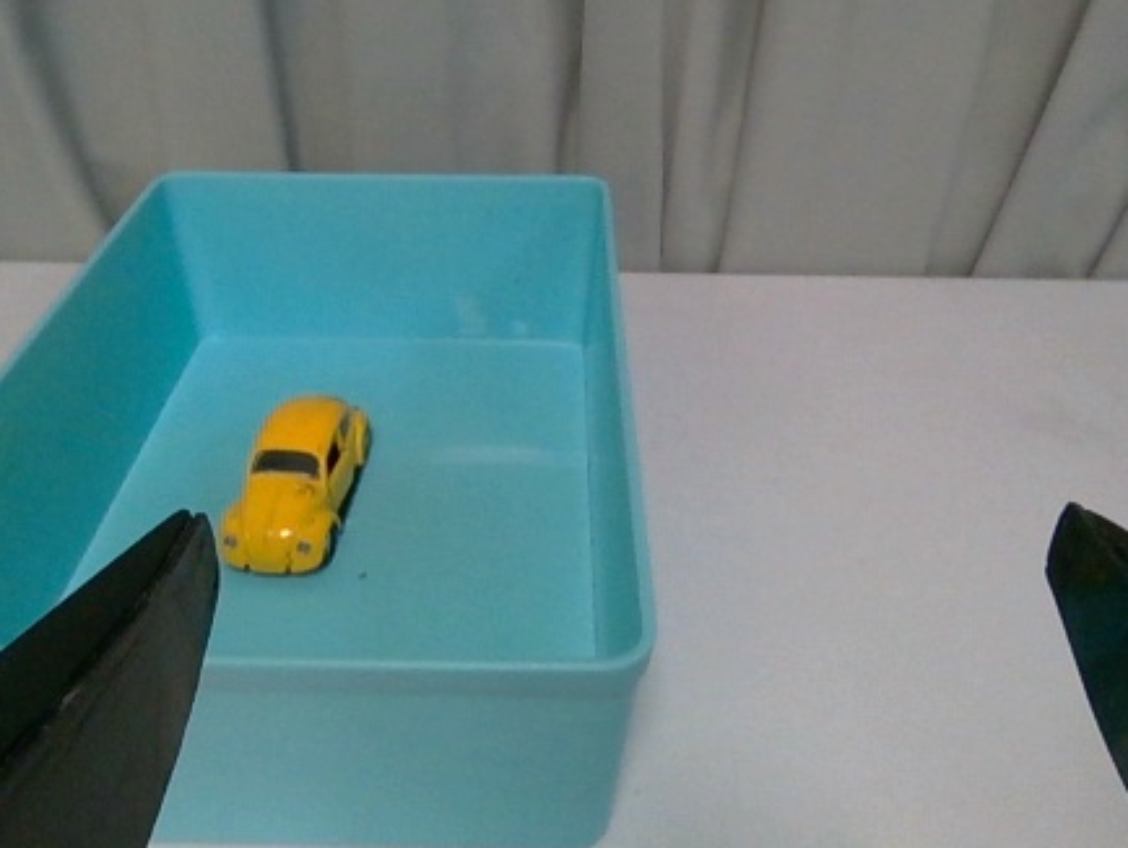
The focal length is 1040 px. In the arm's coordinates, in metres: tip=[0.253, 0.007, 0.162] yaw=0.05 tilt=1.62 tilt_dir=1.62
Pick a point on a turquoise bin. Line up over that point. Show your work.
Turquoise bin: pixel (614, 414)
Where the gripper would land: below the picture
Gap right in the picture ≈ 0.028 m
Gap up in the picture ≈ 0.232 m
Picture right, in the arm's axes = (cos(yaw), sin(yaw)) = (cos(0.05), sin(0.05)) = (0.999, 0.050)
Picture up, in the arm's axes = (-sin(yaw), cos(yaw)) = (-0.050, 0.999)
Move = gap right * picture right + gap up * picture up = 0.028 * (0.999, 0.050) + 0.232 * (-0.050, 0.999) = (0.016, 0.233) m
New position = tip + move = (0.253, 0.007) + (0.016, 0.233) = (0.269, 0.240) m
Length of the move = sqrt(0.016^2 + 0.233^2) = 0.234 m
Lined up before the move (within 0.02 m)? 0.234 >= 0.02, so no
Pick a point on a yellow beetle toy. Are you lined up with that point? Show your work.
Yellow beetle toy: pixel (297, 479)
Where the gripper would land: below the picture
Gap right in the picture ≈ -0.096 m
Gap up in the picture ≈ 0.261 m
Picture right, in the arm's axes = (cos(yaw), sin(yaw)) = (cos(0.05), sin(0.05)) = (0.999, 0.050)
Picture up, in the arm's axes = (-sin(yaw), cos(yaw)) = (-0.050, 0.999)
Move = gap right * picture right + gap up * picture up = -0.096 * (0.999, 0.050) + 0.261 * (-0.050, 0.999) = (-0.109, 0.256) m
New position = tip + move = (0.253, 0.007) + (-0.109, 0.256) = (0.144, 0.263) m
Length of the move = sqrt((-0.109)^2 + 0.256^2) = 0.278 m
Lined up (within 0.02 m)? 0.278 >= 0.02, so no
